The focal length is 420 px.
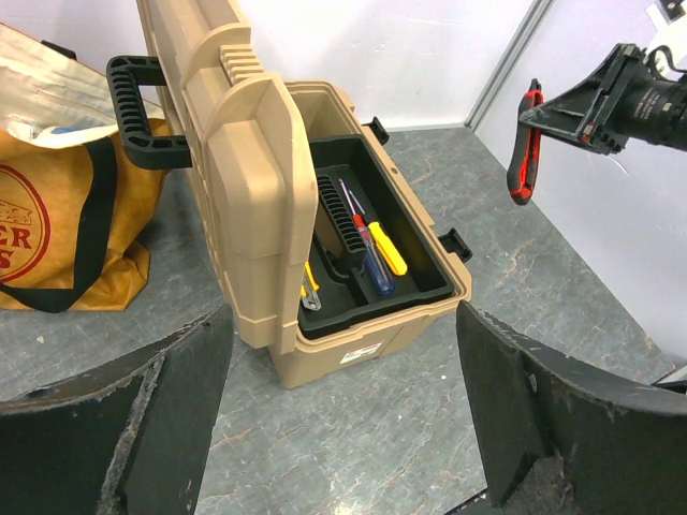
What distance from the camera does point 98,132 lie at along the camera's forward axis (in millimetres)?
449

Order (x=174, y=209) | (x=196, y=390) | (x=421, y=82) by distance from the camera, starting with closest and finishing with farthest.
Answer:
(x=196, y=390), (x=174, y=209), (x=421, y=82)

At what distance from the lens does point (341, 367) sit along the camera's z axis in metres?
0.573

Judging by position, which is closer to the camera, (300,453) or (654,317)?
(300,453)

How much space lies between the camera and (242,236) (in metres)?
0.242

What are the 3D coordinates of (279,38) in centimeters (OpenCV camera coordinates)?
(-12.2, -38.2, 72.3)

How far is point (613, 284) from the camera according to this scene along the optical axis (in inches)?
34.54

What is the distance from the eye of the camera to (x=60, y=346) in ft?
1.674

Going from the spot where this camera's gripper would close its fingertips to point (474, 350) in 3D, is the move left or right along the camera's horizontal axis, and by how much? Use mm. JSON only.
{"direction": "right", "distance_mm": 40}

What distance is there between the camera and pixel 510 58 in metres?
0.977

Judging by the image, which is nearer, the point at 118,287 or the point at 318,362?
the point at 318,362

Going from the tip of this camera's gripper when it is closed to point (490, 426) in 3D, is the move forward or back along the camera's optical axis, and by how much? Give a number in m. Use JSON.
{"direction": "back", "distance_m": 0.035}

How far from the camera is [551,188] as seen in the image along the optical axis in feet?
3.161

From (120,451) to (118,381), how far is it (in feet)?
0.042

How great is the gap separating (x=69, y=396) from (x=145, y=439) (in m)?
0.020

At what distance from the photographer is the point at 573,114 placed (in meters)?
0.452

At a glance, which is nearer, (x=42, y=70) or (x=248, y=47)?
(x=248, y=47)

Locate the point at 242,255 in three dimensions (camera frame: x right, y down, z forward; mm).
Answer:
(-66, -2, 259)

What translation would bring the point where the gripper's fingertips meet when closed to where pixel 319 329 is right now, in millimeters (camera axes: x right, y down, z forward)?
(-29, 52, 275)

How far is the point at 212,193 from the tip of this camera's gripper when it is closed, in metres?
0.164

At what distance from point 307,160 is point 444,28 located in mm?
798

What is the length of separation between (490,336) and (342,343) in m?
0.319

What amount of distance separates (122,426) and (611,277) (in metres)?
0.998

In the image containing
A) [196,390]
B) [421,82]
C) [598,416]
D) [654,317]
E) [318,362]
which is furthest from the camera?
[421,82]

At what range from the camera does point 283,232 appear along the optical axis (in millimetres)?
241

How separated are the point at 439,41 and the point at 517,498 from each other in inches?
37.17

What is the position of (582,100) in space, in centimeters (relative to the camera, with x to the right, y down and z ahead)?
(25.2, -17.2, 45.1)
